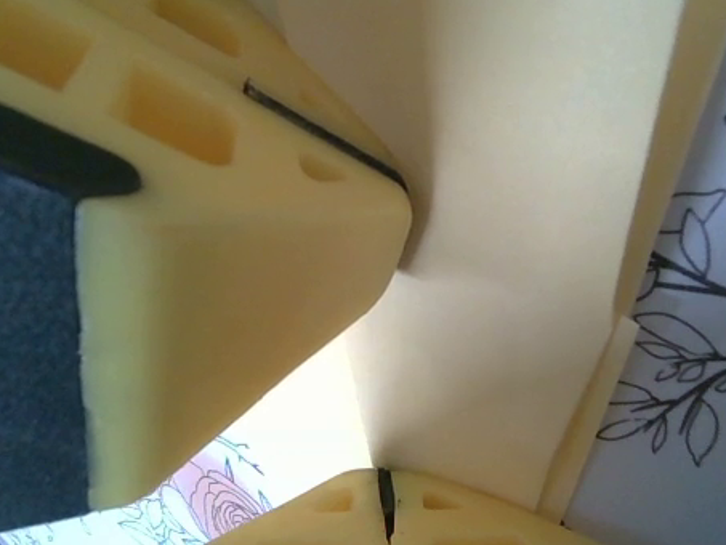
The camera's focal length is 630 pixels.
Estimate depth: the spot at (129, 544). about 0.167 m
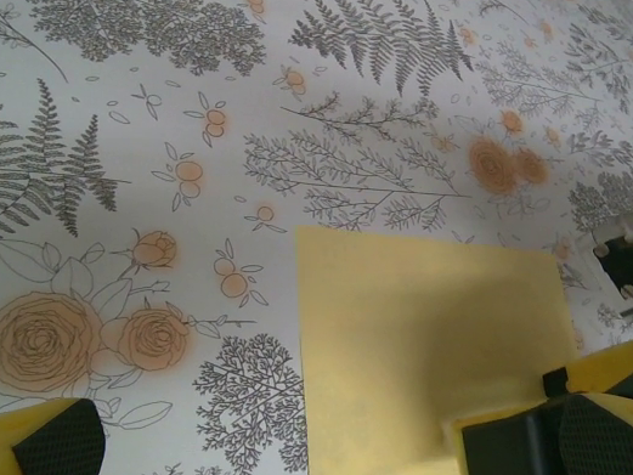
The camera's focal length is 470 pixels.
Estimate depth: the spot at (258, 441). about 0.202 m
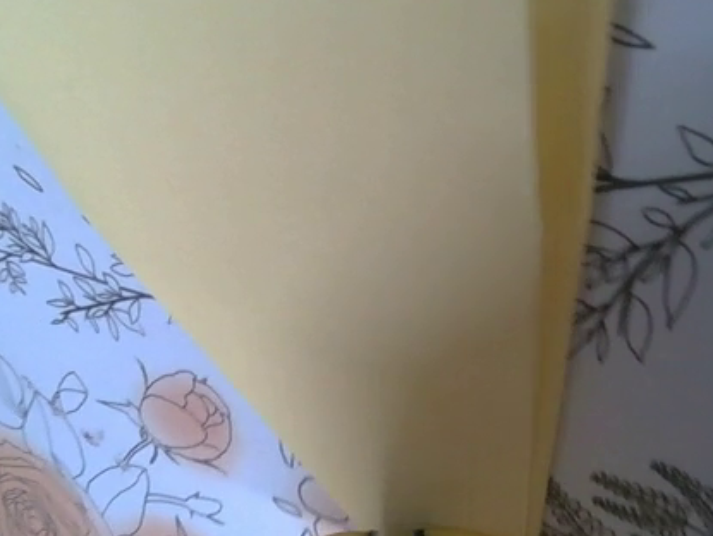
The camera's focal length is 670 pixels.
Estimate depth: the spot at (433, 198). about 0.075 m
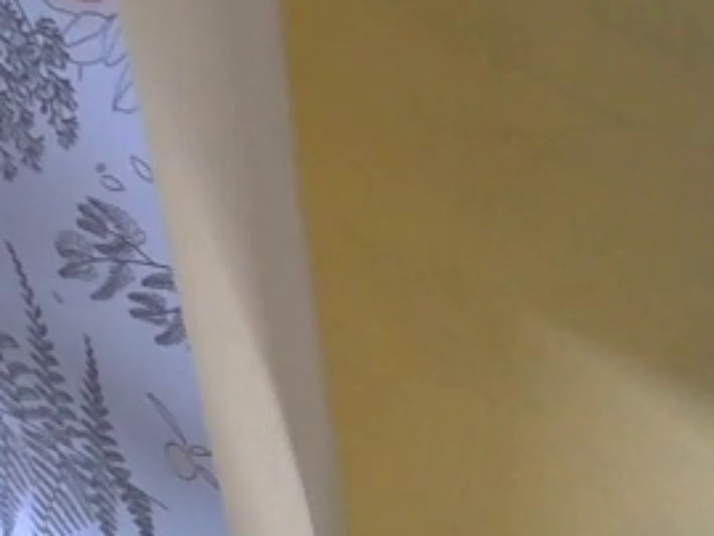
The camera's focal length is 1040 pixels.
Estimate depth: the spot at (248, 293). about 0.155 m
